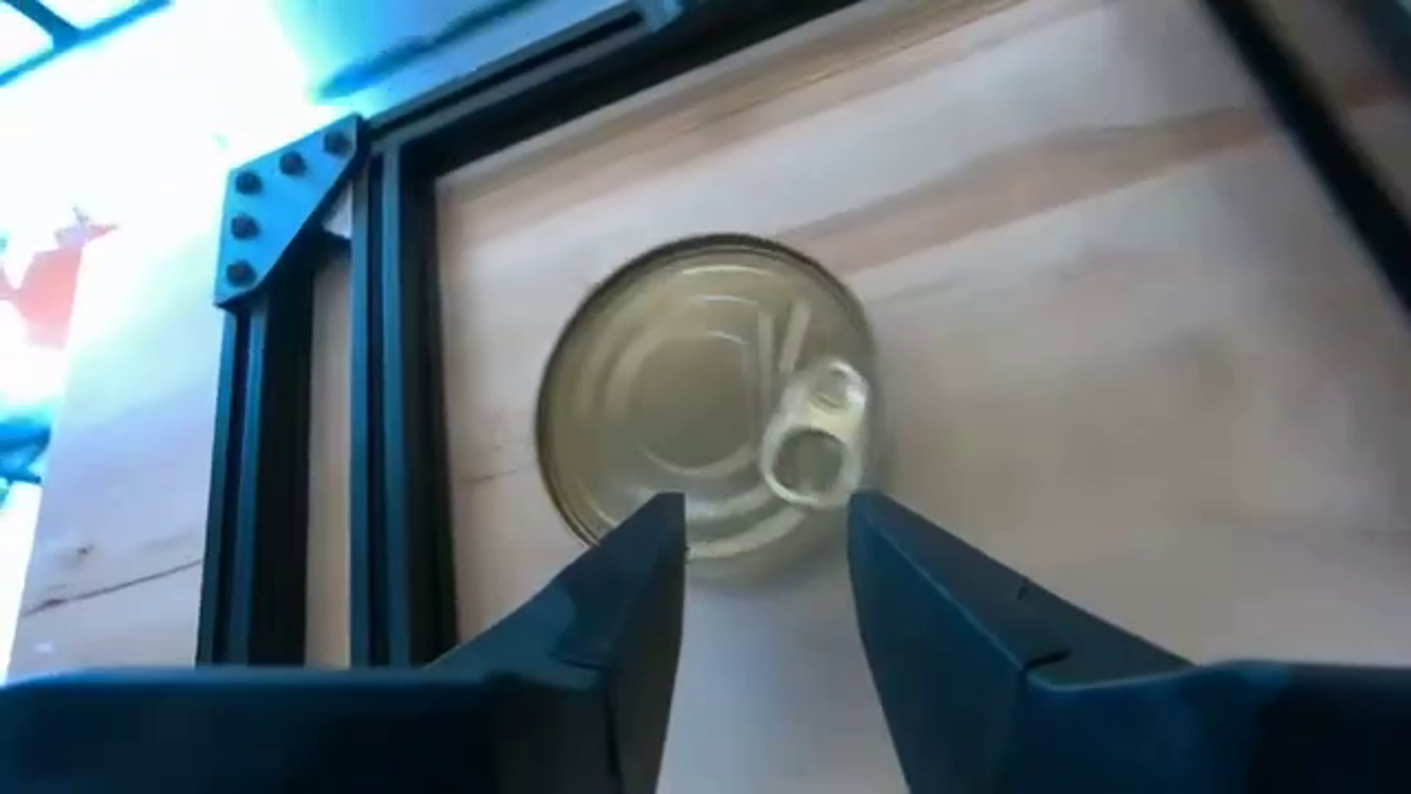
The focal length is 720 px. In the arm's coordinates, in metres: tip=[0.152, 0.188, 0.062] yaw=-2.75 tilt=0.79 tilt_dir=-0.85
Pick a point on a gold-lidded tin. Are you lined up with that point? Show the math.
Gold-lidded tin: at (722, 323)
Going straight down, the gripper lands at: (847, 590)
Error right in the image ~ -0.019 m
Error up in the image ~ 0.058 m
Image right, in the arm's axes = (cos(yaw), sin(yaw)) = (cos(-2.75), sin(-2.75)) = (-0.924, -0.382)
Image up, in the arm's axes = (-sin(yaw), cos(yaw)) = (0.382, -0.924)
Move = error right * image right + error up * image up = -0.019 * (-0.924, -0.382) + 0.058 * (0.382, -0.924) = (0.040, -0.046) m
Target = tip + move = (0.152, 0.188) + (0.040, -0.046) = (0.192, 0.142) m
Distance to move = sqrt(0.040**2 + (-0.046)**2) = 0.061 m
Lined up (within 0.02 m)? 0.061 >= 0.02, so no
